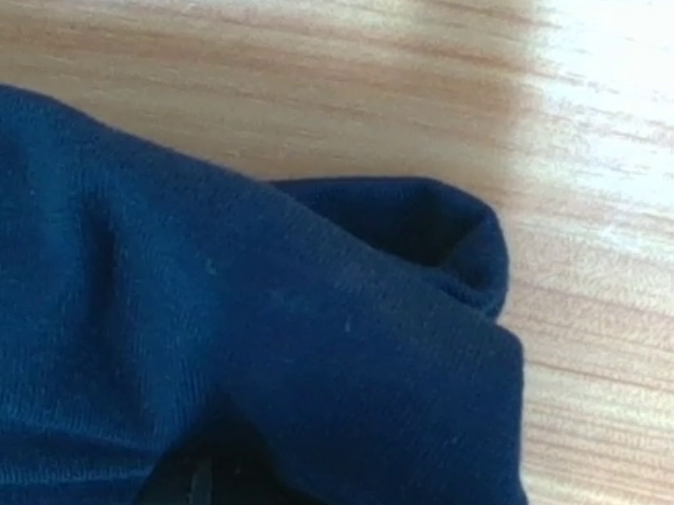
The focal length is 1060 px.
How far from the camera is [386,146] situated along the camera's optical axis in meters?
0.135

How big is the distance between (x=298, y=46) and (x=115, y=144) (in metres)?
0.026

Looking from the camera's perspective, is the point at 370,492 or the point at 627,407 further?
the point at 627,407

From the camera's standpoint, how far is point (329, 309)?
11.9cm

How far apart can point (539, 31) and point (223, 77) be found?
0.038 metres

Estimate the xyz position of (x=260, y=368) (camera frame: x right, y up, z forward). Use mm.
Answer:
(-9, -13, 120)

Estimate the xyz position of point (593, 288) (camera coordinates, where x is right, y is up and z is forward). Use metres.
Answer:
(0.033, -0.005, 0.141)

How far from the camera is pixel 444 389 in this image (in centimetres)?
12.3

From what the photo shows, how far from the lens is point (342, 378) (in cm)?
12.1

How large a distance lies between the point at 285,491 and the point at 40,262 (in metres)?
0.040

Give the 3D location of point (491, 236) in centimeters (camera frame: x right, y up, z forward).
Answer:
(1.9, 0.2, 13.5)

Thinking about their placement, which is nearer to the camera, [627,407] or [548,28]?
[548,28]

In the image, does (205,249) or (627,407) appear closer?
(205,249)

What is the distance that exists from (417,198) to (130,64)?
0.130ft

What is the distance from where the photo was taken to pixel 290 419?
0.122 m

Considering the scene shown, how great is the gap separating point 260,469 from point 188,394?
0.013 metres

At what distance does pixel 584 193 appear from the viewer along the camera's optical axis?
13.6 centimetres

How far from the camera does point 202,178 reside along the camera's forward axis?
0.392 feet

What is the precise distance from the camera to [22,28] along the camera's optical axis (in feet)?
0.431

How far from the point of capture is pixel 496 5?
12.7 centimetres
